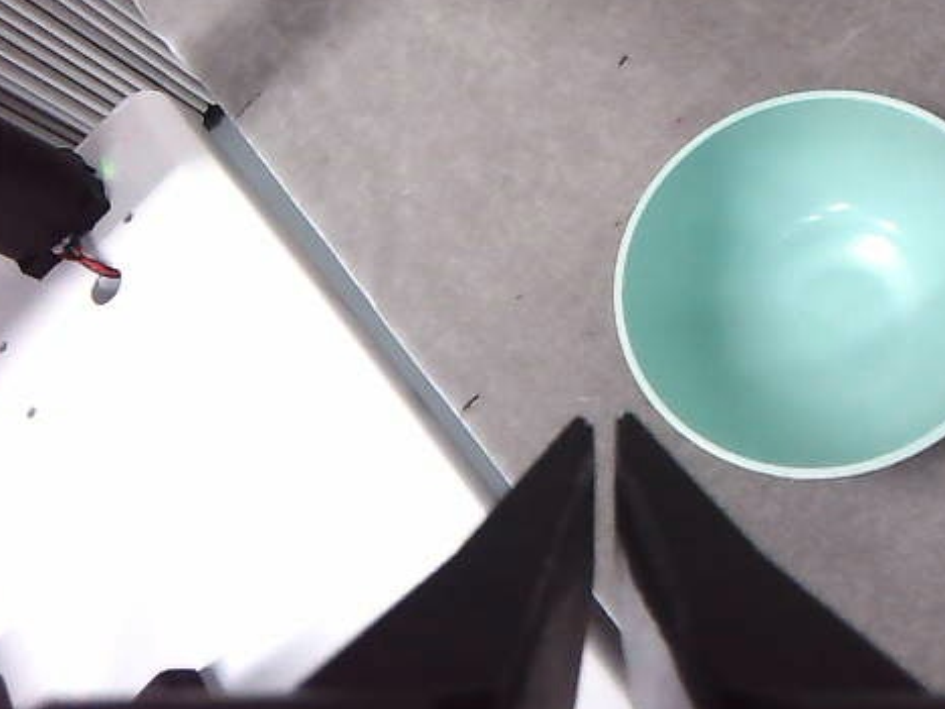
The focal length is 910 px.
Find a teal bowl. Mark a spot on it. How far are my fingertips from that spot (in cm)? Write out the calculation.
Where the fingertips would meet: at (606, 446), depth ≈ 12.3 cm
Teal bowl: at (820, 281), depth ≈ 32.4 cm
Ahead = object depth - fingertip depth = 32.4 - 12.3 = 20.1 cm
Right of the fingertips ≈ 7.8 cm
Down from the fingertips ≈ -1.0 cm
Straight-line distance = sqrt(ahead^2 + right^2 + down^2) = sqrt(20.1^2 + 7.8^2 + (-1.0)^2) = 21.6 cm
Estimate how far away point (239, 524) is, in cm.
37.7
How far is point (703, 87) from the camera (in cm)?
37.4
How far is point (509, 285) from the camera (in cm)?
37.4
